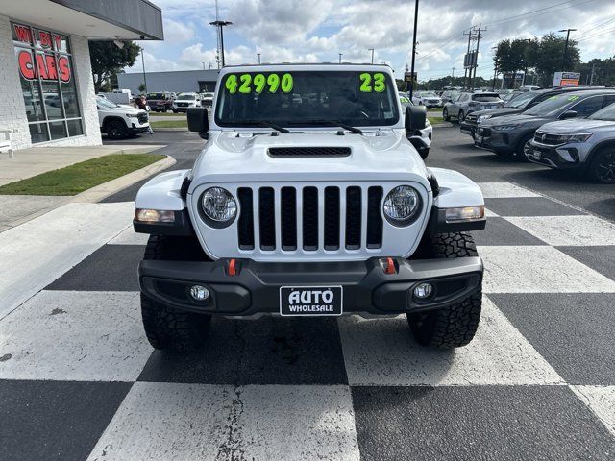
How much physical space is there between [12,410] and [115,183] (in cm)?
660

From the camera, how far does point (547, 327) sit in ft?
11.7

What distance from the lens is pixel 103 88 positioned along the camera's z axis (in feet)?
195

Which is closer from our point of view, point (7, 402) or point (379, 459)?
point (379, 459)

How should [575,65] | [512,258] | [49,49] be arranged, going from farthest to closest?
1. [575,65]
2. [49,49]
3. [512,258]

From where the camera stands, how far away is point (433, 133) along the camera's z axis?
1928 cm

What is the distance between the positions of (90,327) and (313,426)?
2018mm

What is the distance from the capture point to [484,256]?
16.8 ft

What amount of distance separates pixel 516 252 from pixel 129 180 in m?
7.16

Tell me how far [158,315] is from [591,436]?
252 centimetres

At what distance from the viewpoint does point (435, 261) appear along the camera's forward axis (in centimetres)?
261

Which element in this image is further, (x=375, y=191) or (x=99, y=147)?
(x=99, y=147)

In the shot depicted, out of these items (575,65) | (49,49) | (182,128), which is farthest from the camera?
(575,65)

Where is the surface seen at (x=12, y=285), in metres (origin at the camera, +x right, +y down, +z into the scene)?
(-2.75, 0.52, 4.31)

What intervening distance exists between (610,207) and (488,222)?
236 cm

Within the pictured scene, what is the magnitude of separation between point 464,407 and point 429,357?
1.75ft

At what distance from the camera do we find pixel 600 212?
6953 millimetres

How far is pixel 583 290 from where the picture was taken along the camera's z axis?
13.8 feet

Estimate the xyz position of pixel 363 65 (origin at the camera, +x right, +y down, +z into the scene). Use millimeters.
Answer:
(505, -1479, 4152)

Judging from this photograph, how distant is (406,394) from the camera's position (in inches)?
109

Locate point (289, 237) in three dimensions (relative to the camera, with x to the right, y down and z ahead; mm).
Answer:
(-101, 41, 2625)

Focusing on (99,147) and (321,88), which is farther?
(99,147)

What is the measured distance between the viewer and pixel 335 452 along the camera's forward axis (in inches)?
91.7
